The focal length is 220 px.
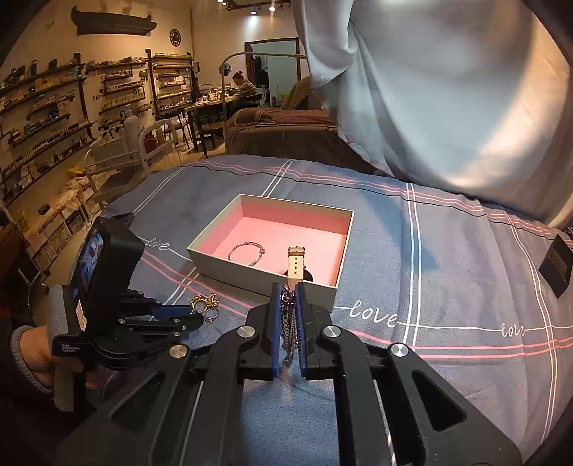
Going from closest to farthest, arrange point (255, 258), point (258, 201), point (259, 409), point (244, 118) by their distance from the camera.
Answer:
1. point (259, 409)
2. point (255, 258)
3. point (258, 201)
4. point (244, 118)

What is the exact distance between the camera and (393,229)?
352 millimetres

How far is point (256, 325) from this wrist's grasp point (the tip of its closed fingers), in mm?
45

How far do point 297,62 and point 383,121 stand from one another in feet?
16.03

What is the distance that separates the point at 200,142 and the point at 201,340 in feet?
11.87

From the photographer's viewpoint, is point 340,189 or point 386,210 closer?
point 386,210

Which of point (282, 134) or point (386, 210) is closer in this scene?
point (386, 210)

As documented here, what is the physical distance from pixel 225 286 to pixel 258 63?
5.44 meters

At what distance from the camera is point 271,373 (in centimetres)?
6.5

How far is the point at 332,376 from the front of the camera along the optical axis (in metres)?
0.07

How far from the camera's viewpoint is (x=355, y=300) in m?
0.25

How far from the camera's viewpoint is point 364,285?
10.68 inches

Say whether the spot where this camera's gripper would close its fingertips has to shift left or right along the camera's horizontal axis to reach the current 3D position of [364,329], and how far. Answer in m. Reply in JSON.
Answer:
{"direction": "right", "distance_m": 0.087}

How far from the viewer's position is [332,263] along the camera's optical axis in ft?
1.01

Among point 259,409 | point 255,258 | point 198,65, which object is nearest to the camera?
point 259,409

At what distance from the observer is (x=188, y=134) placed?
11.372 feet

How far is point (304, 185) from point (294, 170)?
67 millimetres

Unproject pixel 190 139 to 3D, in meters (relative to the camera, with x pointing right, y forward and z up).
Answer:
(-1.737, 3.476, 1.680)

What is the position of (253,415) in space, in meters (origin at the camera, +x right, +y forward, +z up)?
(-0.031, 0.151, -0.172)

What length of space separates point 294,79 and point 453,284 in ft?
17.28

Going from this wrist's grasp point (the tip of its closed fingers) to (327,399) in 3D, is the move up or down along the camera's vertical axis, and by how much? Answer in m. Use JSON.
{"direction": "down", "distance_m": 0.125}

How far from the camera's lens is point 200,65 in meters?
3.77

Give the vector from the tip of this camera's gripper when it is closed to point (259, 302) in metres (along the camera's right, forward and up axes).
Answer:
(-0.034, 0.135, -0.052)

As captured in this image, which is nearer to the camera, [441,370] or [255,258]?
[441,370]

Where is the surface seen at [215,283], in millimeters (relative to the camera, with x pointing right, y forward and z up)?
(-99, 289, -72)

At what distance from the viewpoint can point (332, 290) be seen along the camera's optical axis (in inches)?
8.58

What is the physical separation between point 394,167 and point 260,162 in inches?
15.37
